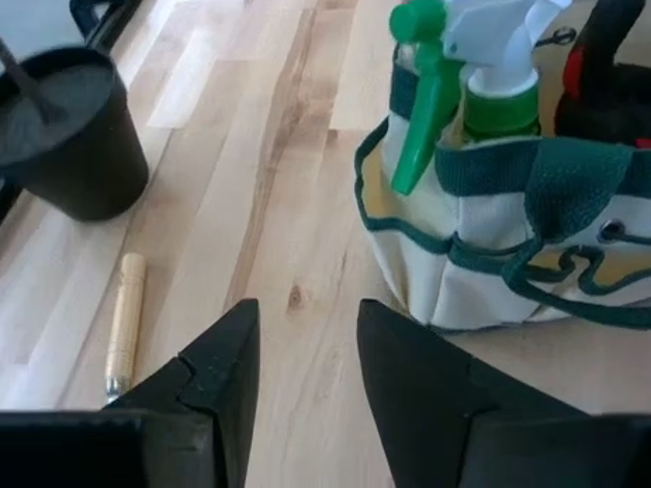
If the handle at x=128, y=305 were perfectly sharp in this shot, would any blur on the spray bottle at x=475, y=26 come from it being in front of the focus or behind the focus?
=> in front of the focus
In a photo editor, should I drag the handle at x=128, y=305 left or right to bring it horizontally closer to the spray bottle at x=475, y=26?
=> right
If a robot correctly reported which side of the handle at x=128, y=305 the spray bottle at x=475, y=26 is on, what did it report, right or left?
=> right
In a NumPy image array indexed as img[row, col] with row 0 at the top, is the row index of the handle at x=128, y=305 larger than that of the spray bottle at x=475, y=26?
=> yes
